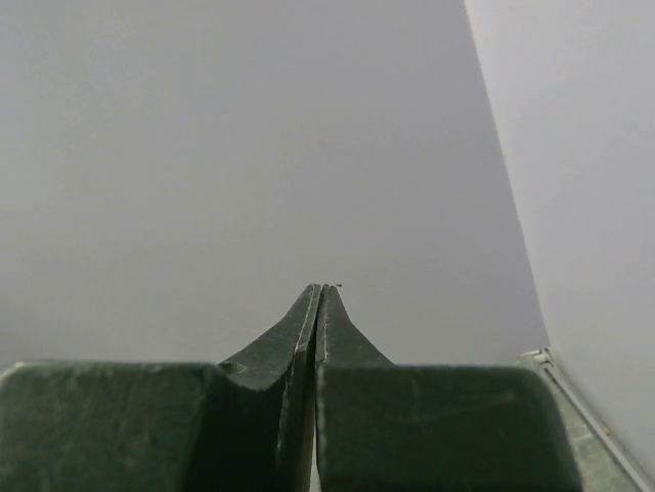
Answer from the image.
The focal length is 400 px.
Question: State how much farther from the camera pixel 148,251 is than pixel 613,259. Use cm.
Answer: 30.3 cm.

Question: depth from camera for pixel 252,167
Use cm.
Answer: 73.0 cm.

Question: What depth does the camera see pixel 31,166 at, in cm?
Answer: 73.6 cm.

Question: Measure the straight-line distance from pixel 31,166 to pixel 446,281. Use cm.
Answer: 81.5 cm.

Question: Give the 3D distance separating pixel 613,259 and pixel 252,167. Use cm.
Answer: 57.0 cm.

Question: Pixel 45,376 nearer to the lens than pixel 446,281?
Answer: Yes.

